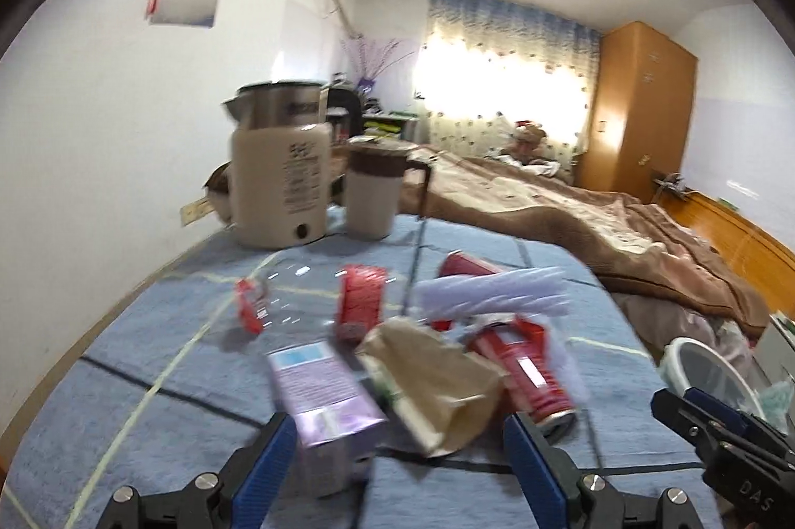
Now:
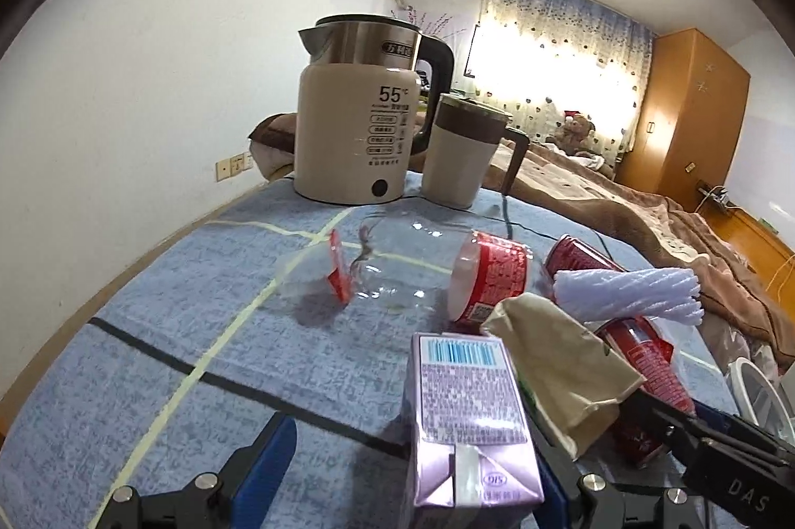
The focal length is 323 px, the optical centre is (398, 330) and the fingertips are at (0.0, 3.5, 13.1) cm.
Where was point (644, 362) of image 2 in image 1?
[513, 359]
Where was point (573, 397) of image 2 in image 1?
[439, 397]
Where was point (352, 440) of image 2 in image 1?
[251, 426]
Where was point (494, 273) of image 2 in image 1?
[355, 297]
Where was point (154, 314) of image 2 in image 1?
[125, 350]
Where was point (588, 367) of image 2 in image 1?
[450, 371]
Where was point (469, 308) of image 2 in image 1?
[340, 327]
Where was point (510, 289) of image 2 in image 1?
[370, 308]
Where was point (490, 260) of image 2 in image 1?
[349, 288]
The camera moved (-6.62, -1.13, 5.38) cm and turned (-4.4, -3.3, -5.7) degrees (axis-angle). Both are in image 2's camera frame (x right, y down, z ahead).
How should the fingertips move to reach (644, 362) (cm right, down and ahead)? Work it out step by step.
In image 1: (513, 359)
Lens distortion: too large to triangulate
Estimated depth: about 14.4 cm
Right of the camera: about 14.1 cm
Down from the camera: about 1.8 cm
From the fingertips = (right, down, depth) - fingertips = (14.1, 1.8, 14.4) - (0.0, 3.5, 13.1) = (14.1, -1.7, 1.3) cm
Between the fingers? no
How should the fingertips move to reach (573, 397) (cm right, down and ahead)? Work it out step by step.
In image 1: (439, 397)
Lens distortion: too large to triangulate
Estimated depth: about 14.5 cm
Right of the camera: about 9.0 cm
Down from the camera: about 3.4 cm
From the fingertips = (right, down, depth) - fingertips = (9.0, 3.4, 14.5) - (0.0, 3.5, 13.1) = (9.0, -0.1, 1.4) cm
Between the fingers? no
